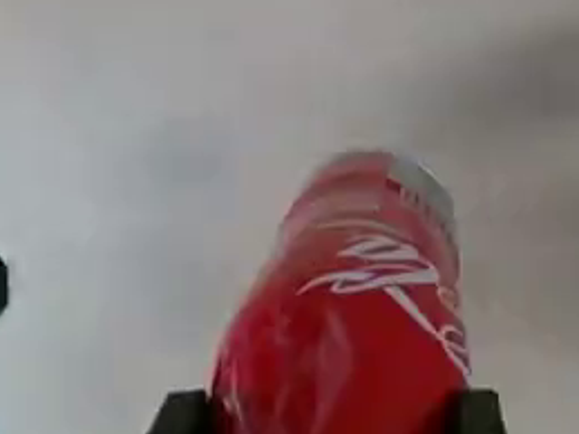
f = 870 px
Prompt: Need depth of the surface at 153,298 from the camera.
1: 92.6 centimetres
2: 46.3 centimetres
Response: 1: 92.6 centimetres

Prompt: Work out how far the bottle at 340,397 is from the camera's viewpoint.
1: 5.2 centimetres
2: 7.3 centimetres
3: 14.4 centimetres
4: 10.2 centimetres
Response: 3: 14.4 centimetres

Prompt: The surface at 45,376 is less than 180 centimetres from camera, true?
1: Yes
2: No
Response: 1: Yes

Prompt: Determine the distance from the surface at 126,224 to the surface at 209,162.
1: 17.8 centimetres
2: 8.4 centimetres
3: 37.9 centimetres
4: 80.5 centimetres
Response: 1: 17.8 centimetres

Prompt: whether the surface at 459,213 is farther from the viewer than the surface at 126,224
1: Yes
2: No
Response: 2: No

